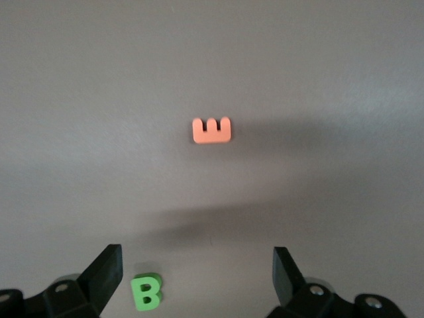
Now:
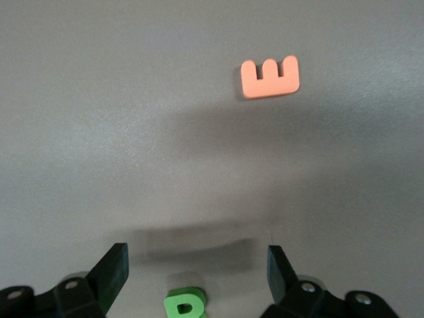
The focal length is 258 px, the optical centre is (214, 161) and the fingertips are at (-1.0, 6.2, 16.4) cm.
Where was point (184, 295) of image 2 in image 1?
[146, 278]
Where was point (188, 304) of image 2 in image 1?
[148, 284]
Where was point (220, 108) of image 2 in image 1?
[178, 148]
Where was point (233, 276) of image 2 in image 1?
[183, 265]
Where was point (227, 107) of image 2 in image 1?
[183, 148]
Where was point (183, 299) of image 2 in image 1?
[145, 280]
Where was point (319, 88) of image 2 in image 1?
[246, 139]
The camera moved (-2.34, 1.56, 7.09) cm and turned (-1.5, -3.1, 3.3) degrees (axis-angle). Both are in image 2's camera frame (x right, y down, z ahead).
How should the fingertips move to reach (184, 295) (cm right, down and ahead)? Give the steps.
Match in image 1: (146, 278)
Lens distortion: small
Corrected for the turn = (146, 278) rotated by (1.5, 3.1, -3.3) degrees = (168, 272)
Parallax in y = 272 - 295 = -23 px
Pixels from centre = 272 - 161 = 111 px
Depth = (focal length × move down - pixels from centre × move ahead) / parallax = (258 × 1.56 - 111 × 7.09) / (-23) = (402.48 - 786.99) / (-23) = -384.51 / (-23) = 16.7 cm
Right of the camera = (x - centre x) × depth / focal length = (184 - 214) × 16.7 / 258 = -1.9 cm
Down from the camera = (y - centre y) × depth / focal length = (295 - 161) × 16.7 / 258 = 8.7 cm
Offset = (right, down, depth) - fingertips = (-1.9, 8.7, 16.7) - (-1.0, 6.2, 16.4) = (-0.9, 2.5, 0.3) cm
Is that point where the fingertips would close? no
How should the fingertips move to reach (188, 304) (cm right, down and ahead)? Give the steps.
Match in image 1: (148, 284)
Lens distortion: small
Corrected for the turn = (148, 284) rotated by (1.5, 3.1, -3.3) degrees = (170, 278)
Parallax in y = 278 - 304 = -26 px
Pixels from centre = 278 - 161 = 117 px
Depth = (focal length × move down - pixels from centre × move ahead) / parallax = (258 × 1.56 - 117 × 7.09) / (-26) = (402.48 - 829.53) / (-26) = -427.05 / (-26) = 16.4 cm
Right of the camera = (x - centre x) × depth / focal length = (188 - 214) × 16.4 / 258 = -1.7 cm
Down from the camera = (y - centre y) × depth / focal length = (304 - 161) × 16.4 / 258 = 9.1 cm
Offset = (right, down, depth) - fingertips = (-1.7, 9.1, 16.4) - (-1.0, 6.2, 16.4) = (-0.7, 2.9, 0.0) cm
Is that point where the fingertips would close? no
